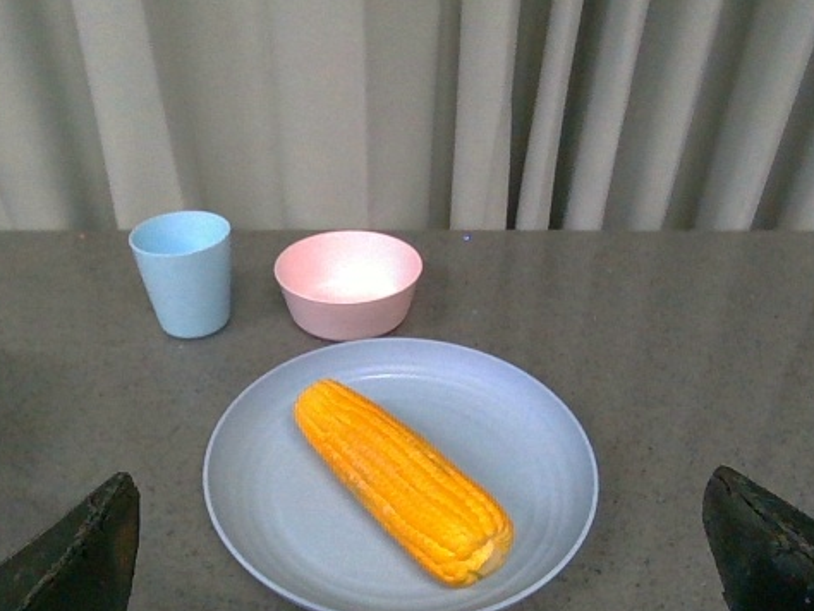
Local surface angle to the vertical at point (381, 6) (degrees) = 1
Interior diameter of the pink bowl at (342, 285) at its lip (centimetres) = 10.4
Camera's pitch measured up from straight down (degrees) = 59
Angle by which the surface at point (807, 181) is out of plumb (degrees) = 3
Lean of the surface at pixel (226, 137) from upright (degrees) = 2
